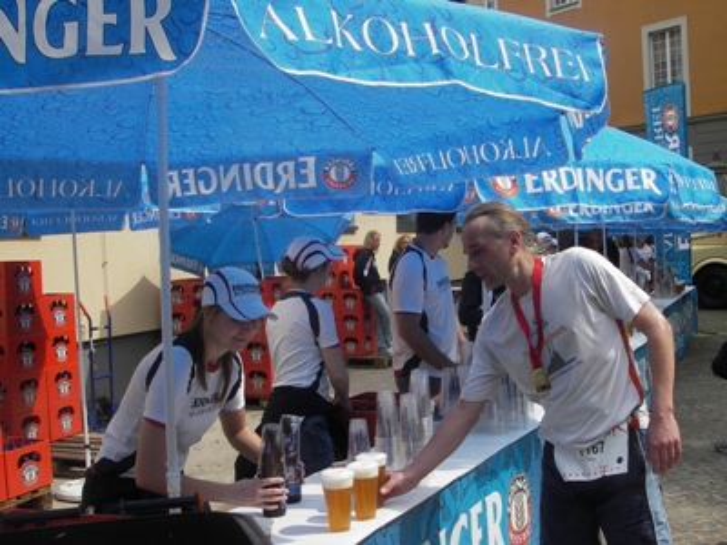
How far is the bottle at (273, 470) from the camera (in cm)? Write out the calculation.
Opposite edges: (268, 423), (273, 517)
Actual size ≈ 28.5 cm
Size in pixels = √((273 - 268)² + (517 - 423)²) = 94 px
Focal length ≈ 800 px
Depth = focal length × actual size / size in pixels = 800 × 28.5 / 94 = 242.6 cm
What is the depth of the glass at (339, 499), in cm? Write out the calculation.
Opposite edges: (337, 467), (337, 532)
Actual size ≈ 18.4 cm
Size in pixels = 532 - 467 = 65 px
Depth = focal length × actual size / size in pixels = 800 × 18.4 / 65 = 226.5 cm
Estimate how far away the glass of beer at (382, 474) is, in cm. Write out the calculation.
Opposite edges: (357, 454), (381, 505)
Actual size ≈ 17.5 cm
Size in pixels = √((381 - 357)² + (505 - 454)²) = 56 px
Depth = focal length × actual size / size in pixels = 800 × 17.5 / 56 = 250.0 cm
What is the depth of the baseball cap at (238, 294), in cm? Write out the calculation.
Opposite edges: (202, 288), (275, 316)
Actual size ≈ 25.7 cm
Size in pixels = √((275 - 202)² + (316 - 288)²) = 78 px
Depth = focal length × actual size / size in pixels = 800 × 25.7 / 78 = 263.6 cm
